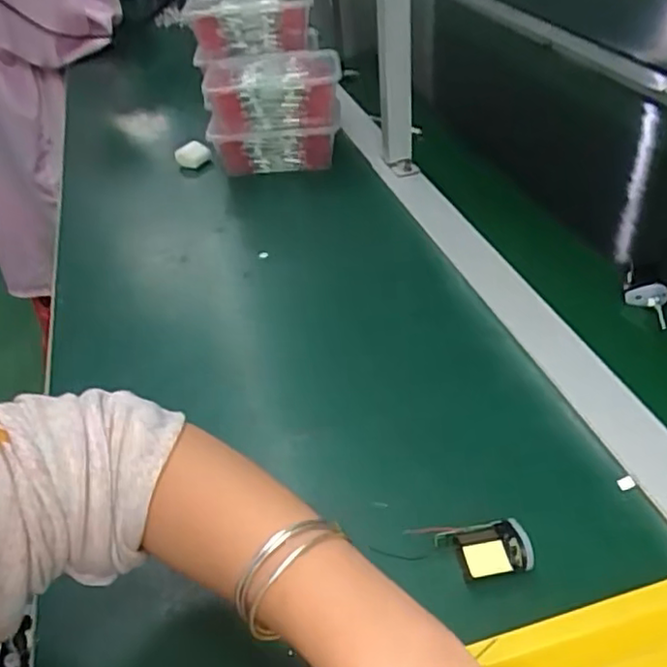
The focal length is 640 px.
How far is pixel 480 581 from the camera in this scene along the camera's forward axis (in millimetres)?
369

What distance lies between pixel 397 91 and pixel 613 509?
0.81 m

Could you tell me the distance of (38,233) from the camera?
4.727 ft

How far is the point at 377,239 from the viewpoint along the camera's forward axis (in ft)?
2.21

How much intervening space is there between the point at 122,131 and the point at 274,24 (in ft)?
1.29

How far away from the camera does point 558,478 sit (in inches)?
17.07

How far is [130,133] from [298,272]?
1.903ft

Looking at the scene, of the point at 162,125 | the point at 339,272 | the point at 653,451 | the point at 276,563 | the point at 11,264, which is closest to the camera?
the point at 276,563

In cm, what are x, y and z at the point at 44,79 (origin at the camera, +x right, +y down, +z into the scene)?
(-52.2, -44.8, 125.1)

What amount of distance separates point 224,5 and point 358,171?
249 mm

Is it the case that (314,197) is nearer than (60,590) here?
No

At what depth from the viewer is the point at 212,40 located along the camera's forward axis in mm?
848

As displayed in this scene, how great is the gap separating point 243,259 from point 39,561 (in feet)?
1.53

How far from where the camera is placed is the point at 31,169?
1.35 m

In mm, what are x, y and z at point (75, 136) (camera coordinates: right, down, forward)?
(-417, -312, 1108)

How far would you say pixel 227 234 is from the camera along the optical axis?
2.407ft

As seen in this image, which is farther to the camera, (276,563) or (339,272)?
(339,272)

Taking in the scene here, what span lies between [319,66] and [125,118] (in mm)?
445

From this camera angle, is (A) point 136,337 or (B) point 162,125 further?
(B) point 162,125

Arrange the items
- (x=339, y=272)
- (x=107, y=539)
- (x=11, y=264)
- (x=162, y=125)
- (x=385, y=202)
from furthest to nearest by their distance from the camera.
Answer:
(x=11, y=264) > (x=162, y=125) > (x=385, y=202) > (x=339, y=272) > (x=107, y=539)

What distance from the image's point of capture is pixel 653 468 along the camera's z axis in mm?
429

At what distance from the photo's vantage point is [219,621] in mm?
375

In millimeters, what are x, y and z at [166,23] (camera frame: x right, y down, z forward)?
(-329, -603, 1383)
